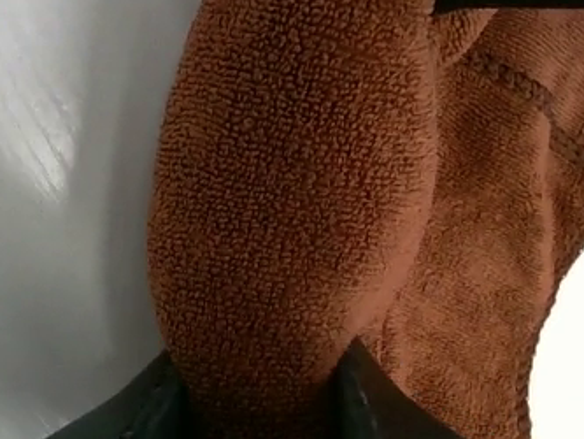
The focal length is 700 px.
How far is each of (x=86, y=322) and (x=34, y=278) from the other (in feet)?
0.050

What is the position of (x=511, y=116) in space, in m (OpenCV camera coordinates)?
(0.058, -0.027, 0.184)

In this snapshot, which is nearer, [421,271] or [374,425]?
[374,425]

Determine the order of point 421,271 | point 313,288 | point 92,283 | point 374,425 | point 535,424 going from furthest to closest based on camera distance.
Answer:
point 535,424
point 421,271
point 92,283
point 313,288
point 374,425

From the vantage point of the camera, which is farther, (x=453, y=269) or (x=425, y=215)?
(x=453, y=269)

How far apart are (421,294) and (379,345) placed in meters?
0.020

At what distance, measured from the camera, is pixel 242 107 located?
4.37 inches

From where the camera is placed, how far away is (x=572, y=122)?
20.7cm

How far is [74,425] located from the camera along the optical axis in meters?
0.094

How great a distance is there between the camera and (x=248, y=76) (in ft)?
0.364

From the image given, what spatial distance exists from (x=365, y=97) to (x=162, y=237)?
0.135 feet

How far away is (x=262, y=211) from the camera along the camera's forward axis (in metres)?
0.111

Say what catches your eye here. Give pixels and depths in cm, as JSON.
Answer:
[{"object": "rust towel", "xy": [288, 151], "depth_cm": 11.0}]

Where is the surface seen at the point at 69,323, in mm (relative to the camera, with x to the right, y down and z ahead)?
(-49, 23, 150)

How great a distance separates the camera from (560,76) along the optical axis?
195 millimetres

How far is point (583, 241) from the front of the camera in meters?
0.215

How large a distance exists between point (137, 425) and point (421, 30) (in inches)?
2.97

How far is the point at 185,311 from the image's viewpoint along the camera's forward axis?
115mm
